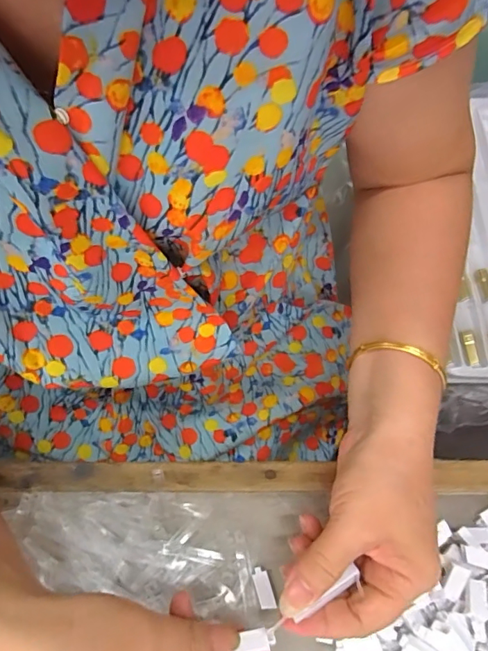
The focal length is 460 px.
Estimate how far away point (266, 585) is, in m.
0.295
